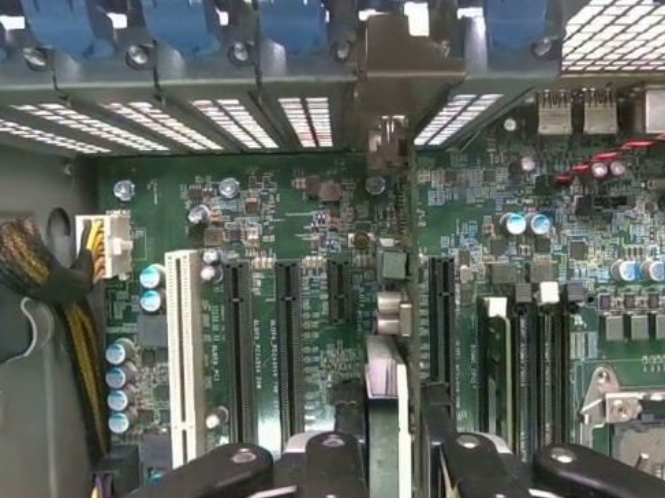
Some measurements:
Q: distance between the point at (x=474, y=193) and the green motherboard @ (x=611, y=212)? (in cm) 5.7 centimeters
